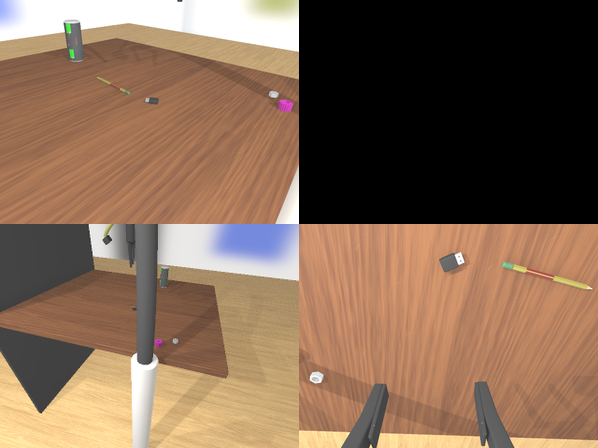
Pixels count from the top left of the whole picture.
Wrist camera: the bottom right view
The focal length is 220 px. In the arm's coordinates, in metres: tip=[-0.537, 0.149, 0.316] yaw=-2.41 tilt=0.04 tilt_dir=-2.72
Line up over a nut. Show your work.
Nut: at (316, 377)
Going straight down, the gripper lands at: (431, 257)
Gap right in the image ≈ -0.218 m
Gap up in the image ≈ -0.206 m
Image right, in the arm's axes = (cos(yaw), sin(yaw)) = (cos(-2.41), sin(-2.41)) = (-0.744, -0.668)
Image up, in the arm's axes = (-sin(yaw), cos(yaw)) = (0.668, -0.744)
Move = gap right * image right + gap up * image up = -0.218 * (-0.744, -0.668) + (-0.206) * (0.668, -0.744) = (0.025, 0.299) m
Target = tip + move = (-0.537, 0.149) + (0.025, 0.299) = (-0.512, 0.448) m
Length of the move = sqrt(0.025^2 + 0.299^2) = 0.300 m
Already lined up (within 0.02 m)? 0.300 >= 0.02, so no
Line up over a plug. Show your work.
Plug: at (451, 261)
Going straight down, the gripper lands at: (431, 257)
Gap right in the image ≈ 0.026 m
Gap up in the image ≈ -0.003 m
Image right, in the arm's axes = (cos(yaw), sin(yaw)) = (cos(-2.41), sin(-2.41)) = (-0.744, -0.668)
Image up, in the arm's axes = (-sin(yaw), cos(yaw)) = (0.668, -0.744)
Move = gap right * image right + gap up * image up = 0.026 * (-0.744, -0.668) + (-0.003) * (0.668, -0.744) = (-0.021, -0.015) m
Target = tip + move = (-0.537, 0.149) + (-0.021, -0.015) = (-0.558, 0.134) m
Length of the move = sqrt((-0.021)^2 + (-0.015)^2) = 0.026 m
Already lined up (within 0.02 m)? 0.026 >= 0.02, so no
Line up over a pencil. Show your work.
Pencil: at (545, 276)
Going straight down, the gripper lands at: (431, 257)
Gap right in the image ≈ 0.159 m
Gap up in the image ≈ -0.027 m
Image right, in the arm's axes = (cos(yaw), sin(yaw)) = (cos(-2.41), sin(-2.41)) = (-0.744, -0.668)
Image up, in the arm's axes = (-sin(yaw), cos(yaw)) = (0.668, -0.744)
Move = gap right * image right + gap up * image up = 0.159 * (-0.744, -0.668) + (-0.027) * (0.668, -0.744) = (-0.136, -0.086) m
Target = tip + move = (-0.537, 0.149) + (-0.136, -0.086) = (-0.673, 0.063) m
Length of the move = sqrt((-0.136)^2 + (-0.086)^2) = 0.161 m
Already lined up (within 0.02 m)? 0.161 >= 0.02, so no
